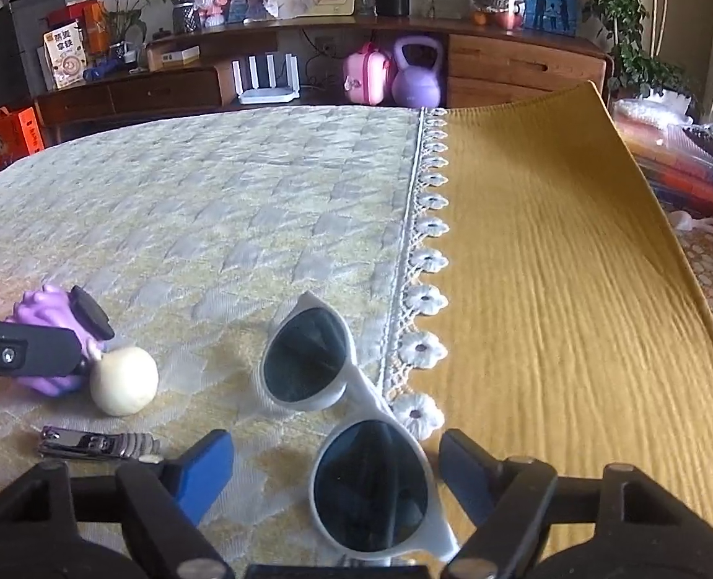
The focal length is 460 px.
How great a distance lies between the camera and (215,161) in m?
0.381

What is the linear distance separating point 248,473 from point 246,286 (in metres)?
0.112

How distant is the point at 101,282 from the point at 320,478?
192 millimetres

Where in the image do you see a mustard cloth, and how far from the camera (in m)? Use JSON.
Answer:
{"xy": [566, 311], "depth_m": 0.220}

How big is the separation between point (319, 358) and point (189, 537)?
114 millimetres

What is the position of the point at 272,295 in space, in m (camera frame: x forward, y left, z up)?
(0.235, 0.043, -0.003)

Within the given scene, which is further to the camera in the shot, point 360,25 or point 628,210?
point 360,25

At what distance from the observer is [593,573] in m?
0.049

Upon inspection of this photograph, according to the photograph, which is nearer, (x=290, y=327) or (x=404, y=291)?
(x=290, y=327)

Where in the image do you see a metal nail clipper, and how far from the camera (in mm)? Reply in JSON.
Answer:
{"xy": [98, 444], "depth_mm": 155}

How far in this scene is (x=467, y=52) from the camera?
50.84 inches

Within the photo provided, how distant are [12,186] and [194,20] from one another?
5.165 feet

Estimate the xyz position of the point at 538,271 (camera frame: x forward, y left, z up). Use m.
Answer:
(0.247, -0.102, 0.012)

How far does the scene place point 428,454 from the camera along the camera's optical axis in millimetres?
160

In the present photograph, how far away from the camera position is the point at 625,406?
172mm

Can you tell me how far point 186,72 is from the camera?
157.7cm

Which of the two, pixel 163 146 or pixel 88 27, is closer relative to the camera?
pixel 163 146

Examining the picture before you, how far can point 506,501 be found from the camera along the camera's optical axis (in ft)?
0.240

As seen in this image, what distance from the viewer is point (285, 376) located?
178 millimetres
